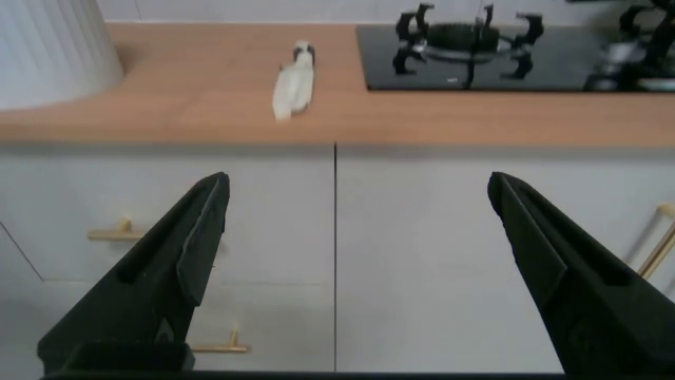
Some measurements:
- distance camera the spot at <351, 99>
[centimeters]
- 37.9 centimeters.
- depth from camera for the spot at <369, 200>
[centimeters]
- 41.7 centimeters.
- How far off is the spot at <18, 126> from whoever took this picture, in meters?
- 0.331 meters.
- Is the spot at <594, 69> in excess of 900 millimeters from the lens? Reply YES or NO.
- NO.
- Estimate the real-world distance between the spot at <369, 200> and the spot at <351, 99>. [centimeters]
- 12.0 centimeters.
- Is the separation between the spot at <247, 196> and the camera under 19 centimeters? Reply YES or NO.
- NO.
